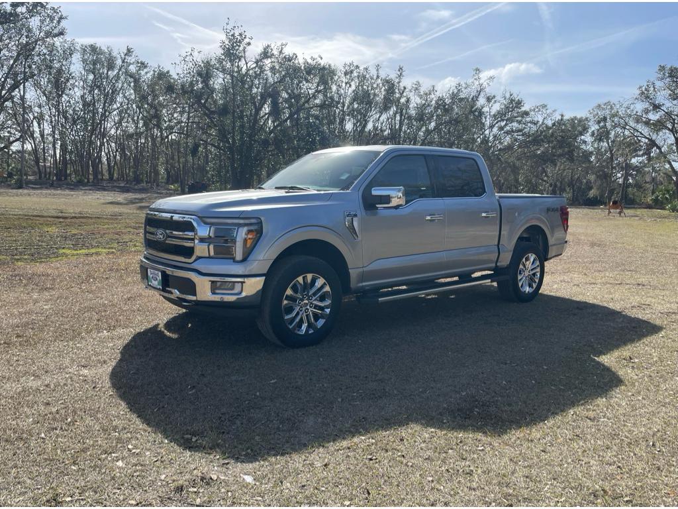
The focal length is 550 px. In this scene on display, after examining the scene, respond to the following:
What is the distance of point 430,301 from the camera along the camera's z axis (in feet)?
25.6

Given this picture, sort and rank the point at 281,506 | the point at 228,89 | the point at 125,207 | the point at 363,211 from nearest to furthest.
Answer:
the point at 281,506
the point at 363,211
the point at 125,207
the point at 228,89

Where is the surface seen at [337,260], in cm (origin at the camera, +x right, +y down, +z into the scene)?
(-2, 6, 570)

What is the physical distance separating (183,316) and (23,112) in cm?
4424

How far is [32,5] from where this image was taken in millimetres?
35594

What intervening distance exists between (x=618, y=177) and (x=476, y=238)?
224ft

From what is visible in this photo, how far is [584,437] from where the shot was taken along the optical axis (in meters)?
3.63

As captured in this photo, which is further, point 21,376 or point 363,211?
point 363,211

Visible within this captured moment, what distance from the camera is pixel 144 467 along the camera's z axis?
10.4ft

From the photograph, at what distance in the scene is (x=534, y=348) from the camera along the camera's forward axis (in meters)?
5.55

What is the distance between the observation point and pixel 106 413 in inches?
151

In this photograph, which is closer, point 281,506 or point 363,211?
point 281,506

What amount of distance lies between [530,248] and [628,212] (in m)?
41.8

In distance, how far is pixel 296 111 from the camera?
35.1 meters

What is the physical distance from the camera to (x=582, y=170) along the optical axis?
229 ft

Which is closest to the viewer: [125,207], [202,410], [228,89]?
[202,410]

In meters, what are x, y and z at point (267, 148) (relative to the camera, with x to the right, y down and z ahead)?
(-4.58, -6.80, 35.50)

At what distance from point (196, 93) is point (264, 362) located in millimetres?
32364

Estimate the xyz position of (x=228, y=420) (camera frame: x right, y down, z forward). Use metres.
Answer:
(-0.76, 1.14, 3.79)

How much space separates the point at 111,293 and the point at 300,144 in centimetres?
2925

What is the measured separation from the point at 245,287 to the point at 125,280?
437 cm

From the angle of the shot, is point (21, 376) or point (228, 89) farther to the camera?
point (228, 89)

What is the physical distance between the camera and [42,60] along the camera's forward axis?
41.7m
